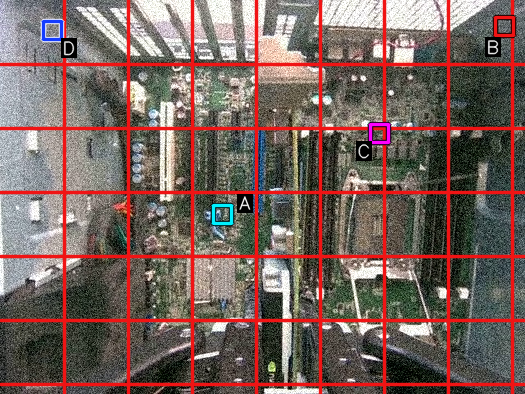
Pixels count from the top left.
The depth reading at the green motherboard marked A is 30.0 cm.
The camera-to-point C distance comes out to 29.7 cm.
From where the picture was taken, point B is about 22.1 cm away.
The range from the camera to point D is 18.7 cm.
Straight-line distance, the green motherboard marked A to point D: 18.2 cm.
